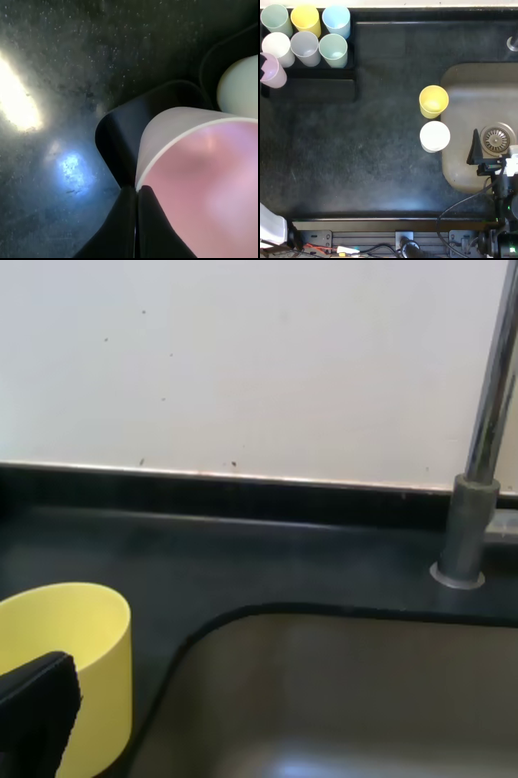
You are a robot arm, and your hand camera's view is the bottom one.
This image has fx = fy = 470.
How far to the left or right of where the gripper is pointing is the yellow cup located at <104, 692>? left 9.7 cm
How far to the left or right of where the gripper is pointing is the faucet located at <495, 419>? right 14.0 cm
What's the remaining forward stroke to the faucet located at <495, 419>? approx. 28.8 cm
From the hand camera, give the yellow cup located at <104, 692>'s vertical offset from the gripper centerline. down 9.9 cm
What's the remaining forward stroke to the yellow cup located at <104, 692>? approx. 8.6 cm
